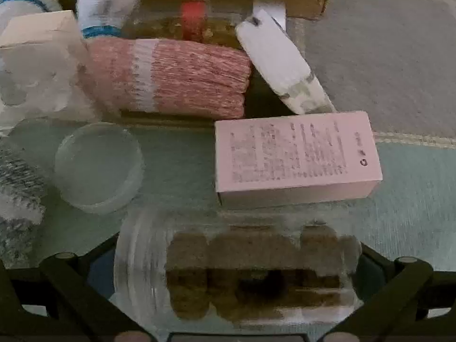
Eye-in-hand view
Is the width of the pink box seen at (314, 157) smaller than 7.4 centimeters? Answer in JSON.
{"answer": true}
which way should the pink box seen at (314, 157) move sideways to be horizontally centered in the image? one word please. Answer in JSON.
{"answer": "left"}
